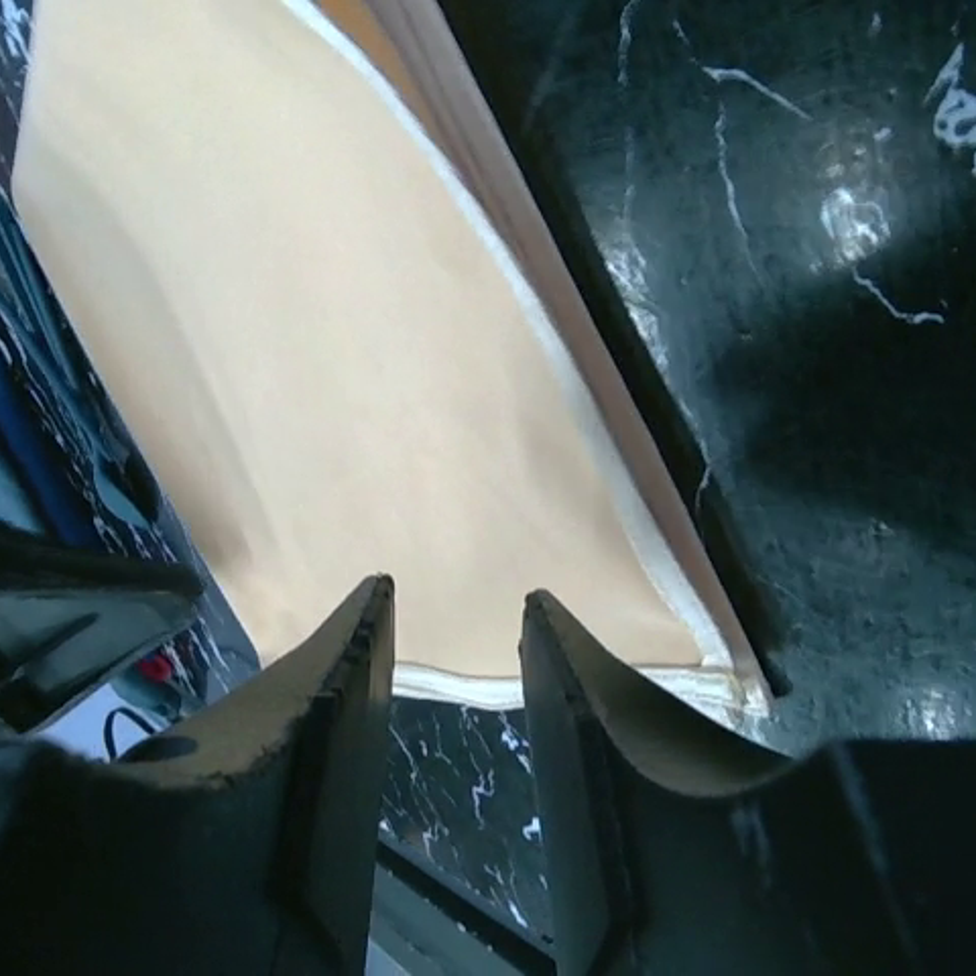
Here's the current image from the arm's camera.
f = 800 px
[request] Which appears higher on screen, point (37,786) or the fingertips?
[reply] the fingertips
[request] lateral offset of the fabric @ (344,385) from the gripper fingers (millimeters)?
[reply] 30 to the left
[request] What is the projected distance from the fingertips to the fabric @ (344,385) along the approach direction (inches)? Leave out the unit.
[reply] 3.4
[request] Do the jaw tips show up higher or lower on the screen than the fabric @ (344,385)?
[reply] lower
